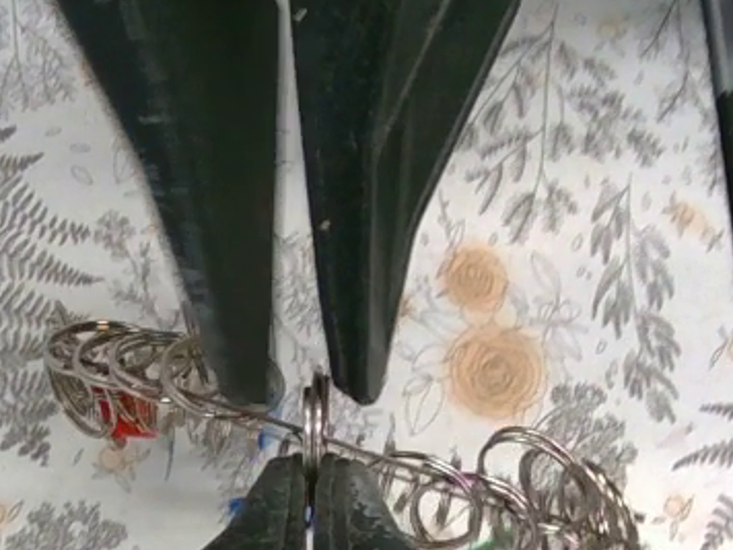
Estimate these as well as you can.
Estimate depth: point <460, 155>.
40.7 centimeters
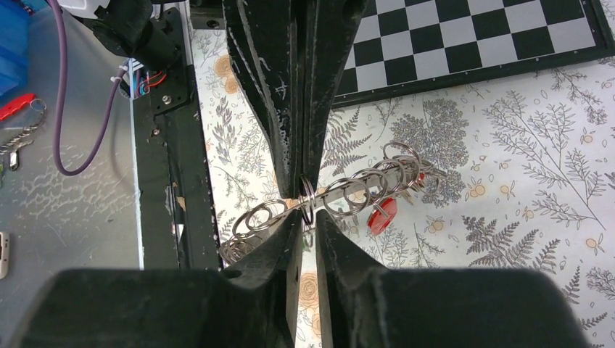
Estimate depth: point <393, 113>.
39.2 centimeters
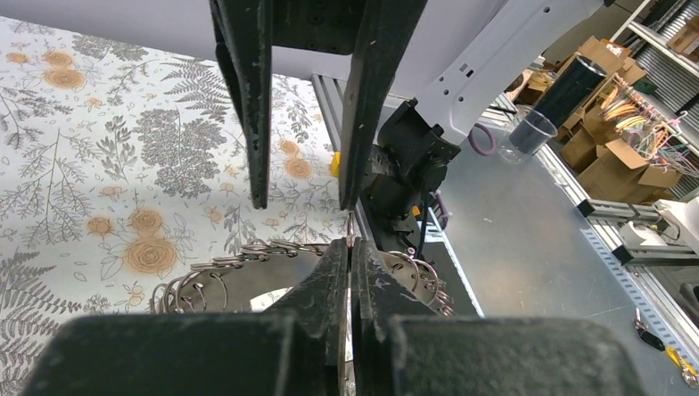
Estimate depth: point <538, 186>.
75.1 centimeters
